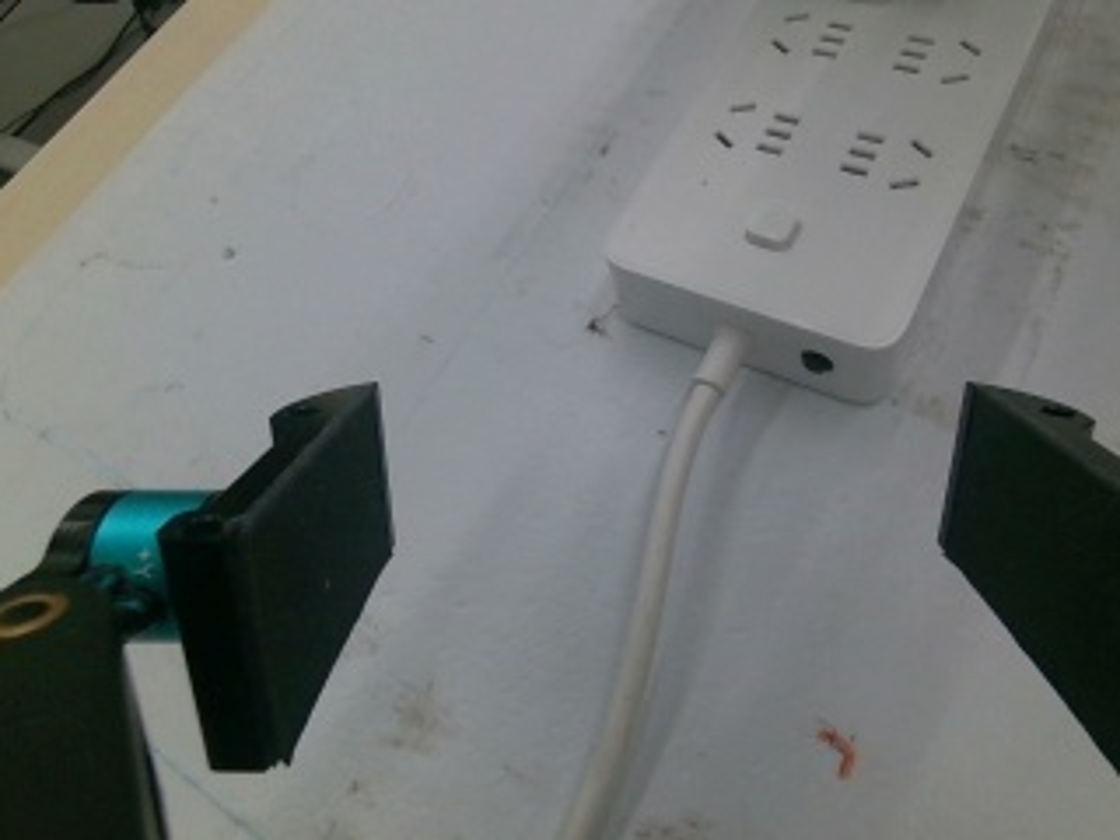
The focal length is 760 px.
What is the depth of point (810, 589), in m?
0.19
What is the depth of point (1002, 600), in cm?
9.5
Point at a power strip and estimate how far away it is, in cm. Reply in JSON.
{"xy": [785, 225], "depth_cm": 20.6}
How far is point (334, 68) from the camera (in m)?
0.33
